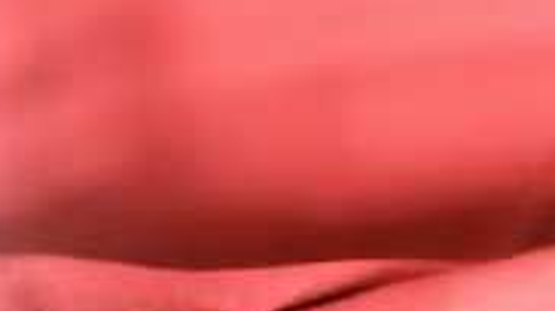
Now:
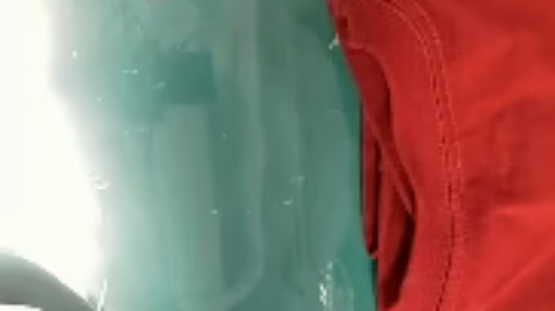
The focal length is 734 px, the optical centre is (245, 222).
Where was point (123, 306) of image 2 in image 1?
out of view
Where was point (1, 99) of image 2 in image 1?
out of view
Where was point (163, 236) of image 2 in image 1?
out of view
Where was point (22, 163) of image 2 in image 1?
out of view
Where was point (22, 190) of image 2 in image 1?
out of view
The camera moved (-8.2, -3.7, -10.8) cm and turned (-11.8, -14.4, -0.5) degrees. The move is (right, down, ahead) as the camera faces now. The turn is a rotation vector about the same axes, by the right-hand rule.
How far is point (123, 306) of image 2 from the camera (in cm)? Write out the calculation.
In image 1: out of view, so can't triangulate
Depth by eye ≈ 34.1 cm
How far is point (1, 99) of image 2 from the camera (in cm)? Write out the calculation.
In image 1: out of view, so can't triangulate
Depth by eye ≈ 29.6 cm
